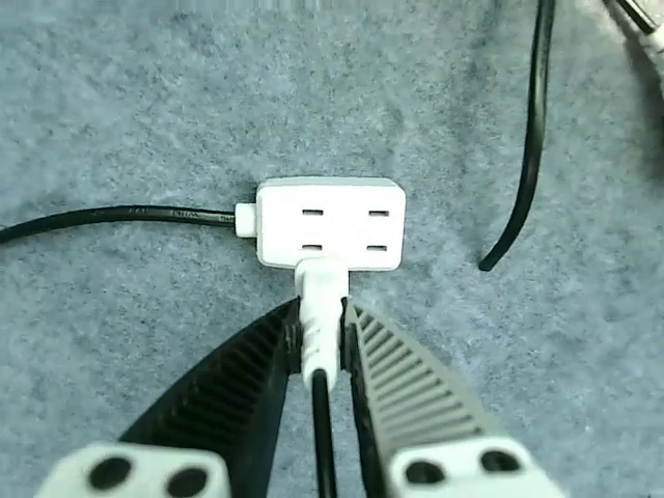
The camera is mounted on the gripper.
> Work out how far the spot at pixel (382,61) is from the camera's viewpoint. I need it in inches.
6 inches
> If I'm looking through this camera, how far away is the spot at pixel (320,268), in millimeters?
141 millimeters
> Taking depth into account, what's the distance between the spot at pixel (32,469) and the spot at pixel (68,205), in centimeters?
12 centimeters
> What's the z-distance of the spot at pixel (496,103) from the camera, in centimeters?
17 centimeters
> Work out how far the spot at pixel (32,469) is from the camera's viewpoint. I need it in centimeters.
20 centimeters
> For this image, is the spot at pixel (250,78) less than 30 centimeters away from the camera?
yes
